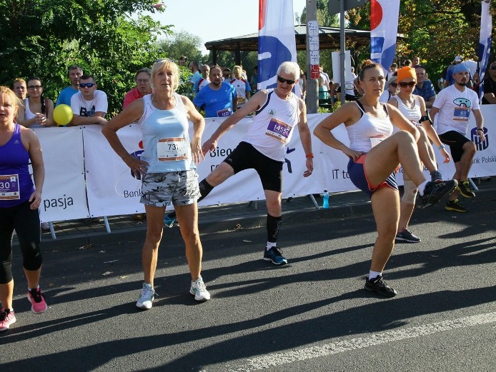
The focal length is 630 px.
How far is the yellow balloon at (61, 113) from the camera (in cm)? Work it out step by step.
Opposite edges: (62, 104), (62, 125)
Actual span ≈ 27.7 cm
Apparent span = 125 - 104 = 21 px
Distance from the camera = focal length * actual span / apparent span = 630 * 27.7 / 21 = 831.0 cm
